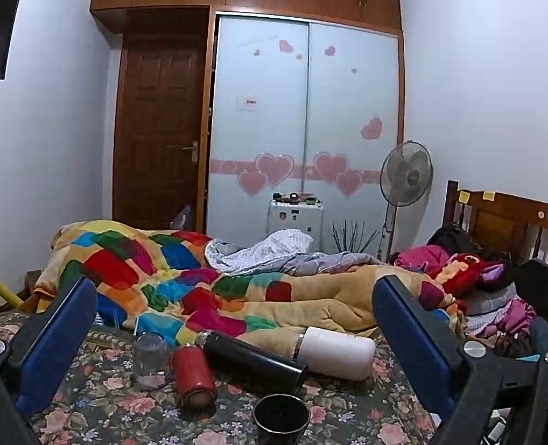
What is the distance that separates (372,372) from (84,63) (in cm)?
270.9

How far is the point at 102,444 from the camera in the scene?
348 millimetres

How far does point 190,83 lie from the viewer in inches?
108.90

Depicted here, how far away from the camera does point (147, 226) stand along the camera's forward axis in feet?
9.879

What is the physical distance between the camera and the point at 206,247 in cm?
134.5

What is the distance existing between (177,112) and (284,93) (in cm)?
108.3

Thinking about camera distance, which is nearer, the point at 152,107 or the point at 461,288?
the point at 461,288

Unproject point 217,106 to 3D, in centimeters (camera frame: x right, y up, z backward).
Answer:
(-40.3, 84.3, -229.0)

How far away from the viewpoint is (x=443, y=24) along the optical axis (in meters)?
1.693

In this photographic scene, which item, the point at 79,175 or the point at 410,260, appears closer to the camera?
the point at 410,260

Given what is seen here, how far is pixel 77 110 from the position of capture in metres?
2.118

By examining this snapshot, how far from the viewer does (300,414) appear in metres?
0.393

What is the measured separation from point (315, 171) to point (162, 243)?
4.873ft

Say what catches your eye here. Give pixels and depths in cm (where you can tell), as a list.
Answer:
- white flask [336, 351]: 54.4 cm
- patchwork blanket [181, 274]: 116.4 cm
- black flask [253, 362]: 52.6 cm
- dark green cup [280, 423]: 40.5 cm
- red flask [192, 378]: 46.4 cm
- clear glass [149, 360]

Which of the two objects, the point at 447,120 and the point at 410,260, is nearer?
the point at 410,260

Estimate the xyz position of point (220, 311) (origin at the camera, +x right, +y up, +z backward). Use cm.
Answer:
(-14.9, -26.3, -93.5)

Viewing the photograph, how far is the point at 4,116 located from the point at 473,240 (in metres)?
2.546

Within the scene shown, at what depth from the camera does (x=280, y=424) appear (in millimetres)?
404
